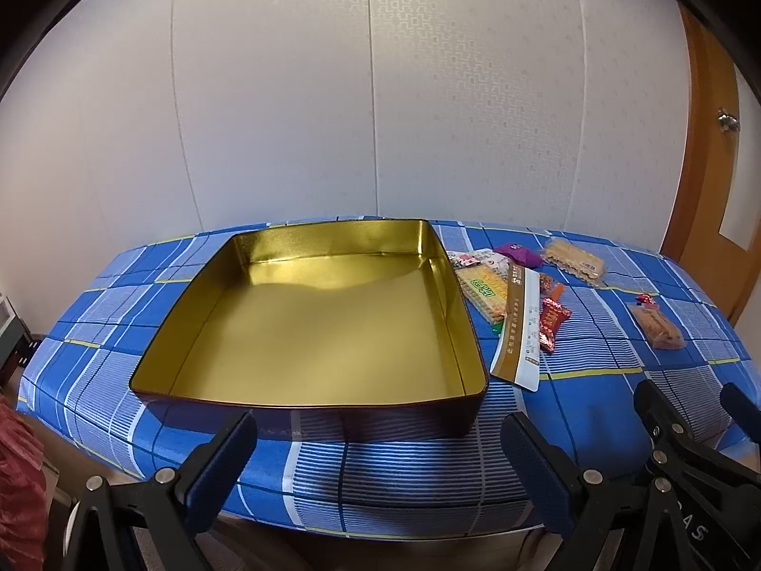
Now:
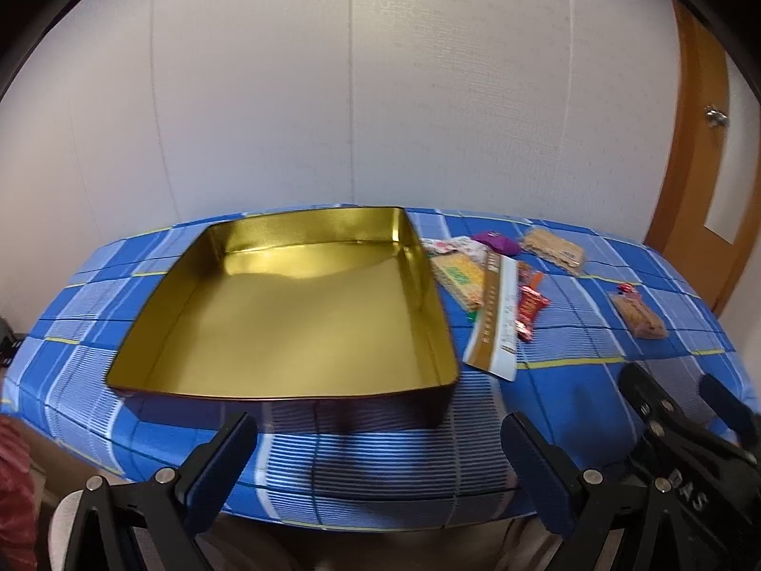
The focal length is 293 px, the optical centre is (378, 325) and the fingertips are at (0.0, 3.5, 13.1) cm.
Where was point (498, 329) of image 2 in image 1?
[522, 340]
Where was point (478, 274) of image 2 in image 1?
[501, 286]
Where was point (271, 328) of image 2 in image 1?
[297, 338]
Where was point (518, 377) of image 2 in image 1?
[541, 387]
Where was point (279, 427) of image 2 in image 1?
[307, 435]
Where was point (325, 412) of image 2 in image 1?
[353, 421]
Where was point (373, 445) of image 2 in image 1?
[400, 454]
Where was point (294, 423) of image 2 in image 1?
[322, 431]
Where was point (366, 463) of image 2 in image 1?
[392, 471]
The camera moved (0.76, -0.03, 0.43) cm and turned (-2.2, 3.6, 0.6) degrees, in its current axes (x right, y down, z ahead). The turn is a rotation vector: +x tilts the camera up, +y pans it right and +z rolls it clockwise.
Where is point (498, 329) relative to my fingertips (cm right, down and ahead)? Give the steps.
In image 1: (522, 340)
Lens distortion: small
Corrected for the turn = (522, 340) rotated by (2.2, -3.6, -0.6) degrees = (500, 327)
Parallax in x = 500 − 498 = 2 px, too small to triangulate
Estimated depth ≈ 23.7 cm
Right of the camera ≈ 10.4 cm
Down from the camera ≈ 0.3 cm
From the fingertips = (right, down, depth) − fingertips = (10.4, 0.3, 23.7) − (0.0, 3.5, 13.1) = (10.4, -3.2, 10.6) cm
Would closing now pinch that exact spot? no
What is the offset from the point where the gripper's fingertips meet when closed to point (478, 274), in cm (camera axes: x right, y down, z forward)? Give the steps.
In image 1: (501, 286)
Lens distortion: small
Corrected for the turn = (501, 286) rotated by (2.2, -3.6, -0.6) degrees = (480, 274)
Parallax in x = 480 − 478 = 2 px, too small to triangulate
Estimated depth ≈ 30.9 cm
Right of the camera ≈ 11.1 cm
Down from the camera ≈ -5.7 cm
From the fingertips = (right, down, depth) − fingertips = (11.1, -5.7, 30.9) − (0.0, 3.5, 13.1) = (11.1, -9.2, 17.8) cm
Would closing now pinch that exact spot? no
